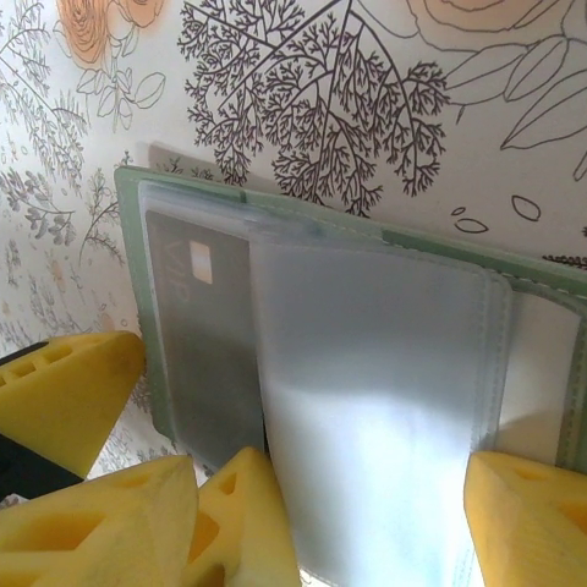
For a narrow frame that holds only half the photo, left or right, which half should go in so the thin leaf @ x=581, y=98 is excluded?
left

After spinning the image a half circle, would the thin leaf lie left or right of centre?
left

